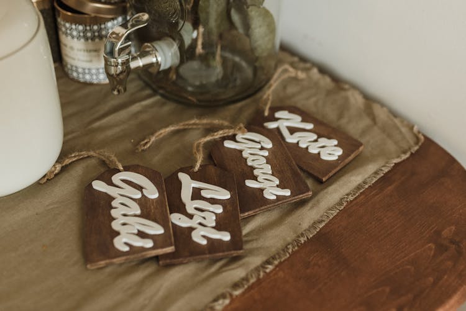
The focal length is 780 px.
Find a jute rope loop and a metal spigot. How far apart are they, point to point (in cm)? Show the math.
Jute rope loop: pixel (198, 143), depth ~ 74.2 cm
Metal spigot: pixel (138, 60), depth ~ 73.0 cm
Gap across the image ~ 9.5 cm
Depth gap = 74.2 - 73.0 = 1.2 cm
Total distance = sqrt(gap across the image**2 + depth gap**2) = sqrt(9.5**2 + 1.2**2) = 9.6 cm
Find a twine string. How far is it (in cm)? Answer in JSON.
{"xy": [182, 126], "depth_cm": 76.2}
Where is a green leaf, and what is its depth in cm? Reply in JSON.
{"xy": [261, 30], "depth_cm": 76.2}
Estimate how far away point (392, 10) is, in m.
0.768
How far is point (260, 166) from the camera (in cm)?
71.3
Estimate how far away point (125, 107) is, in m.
0.786
